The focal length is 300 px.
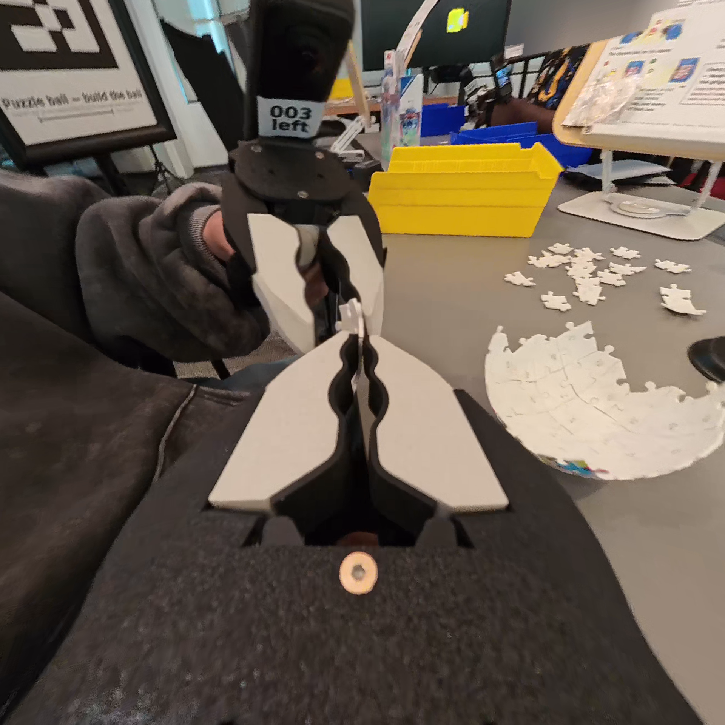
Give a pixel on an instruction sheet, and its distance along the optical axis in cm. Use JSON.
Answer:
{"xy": [647, 78], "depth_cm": 44.6}

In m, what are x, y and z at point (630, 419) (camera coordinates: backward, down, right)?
(-0.222, 0.041, 0.195)

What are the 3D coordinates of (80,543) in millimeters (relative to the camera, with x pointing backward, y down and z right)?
(-172, 102, -159)

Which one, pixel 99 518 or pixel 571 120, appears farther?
pixel 571 120

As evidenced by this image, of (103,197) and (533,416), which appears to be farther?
(103,197)

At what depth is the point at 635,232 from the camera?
0.508m

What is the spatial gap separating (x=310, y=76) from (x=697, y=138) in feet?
1.804

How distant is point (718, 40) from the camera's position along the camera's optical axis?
0.398 m

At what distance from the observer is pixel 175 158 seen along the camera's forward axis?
4070 millimetres

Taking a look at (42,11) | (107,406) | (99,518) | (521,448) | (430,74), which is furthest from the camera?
(430,74)

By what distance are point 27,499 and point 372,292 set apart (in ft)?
0.839

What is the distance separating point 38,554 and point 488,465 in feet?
0.767

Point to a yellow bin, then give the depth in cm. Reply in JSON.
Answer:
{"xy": [463, 196], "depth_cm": 48.9}

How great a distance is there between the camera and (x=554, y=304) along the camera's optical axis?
372 mm

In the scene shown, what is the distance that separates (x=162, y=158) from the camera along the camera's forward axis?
402.9 centimetres

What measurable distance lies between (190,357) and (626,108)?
0.715 meters

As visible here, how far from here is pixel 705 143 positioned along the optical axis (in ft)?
1.307

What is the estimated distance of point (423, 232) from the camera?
55.0cm

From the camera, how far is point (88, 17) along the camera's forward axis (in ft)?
1.347
